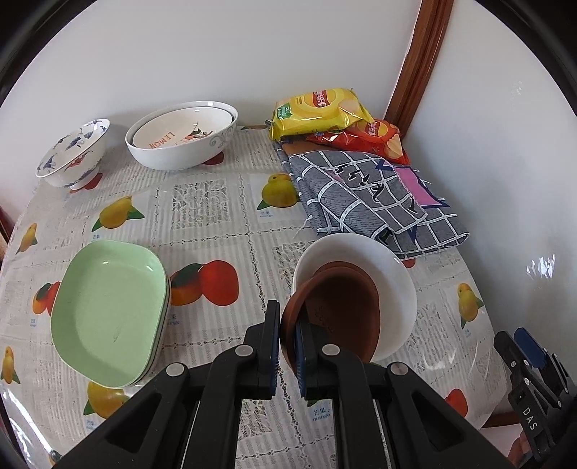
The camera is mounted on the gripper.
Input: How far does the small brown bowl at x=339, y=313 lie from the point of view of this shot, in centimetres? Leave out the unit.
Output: 13.3
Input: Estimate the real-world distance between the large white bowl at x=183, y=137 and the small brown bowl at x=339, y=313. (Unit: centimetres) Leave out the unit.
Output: 40.5
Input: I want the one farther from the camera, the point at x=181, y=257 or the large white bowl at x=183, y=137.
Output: large white bowl at x=183, y=137
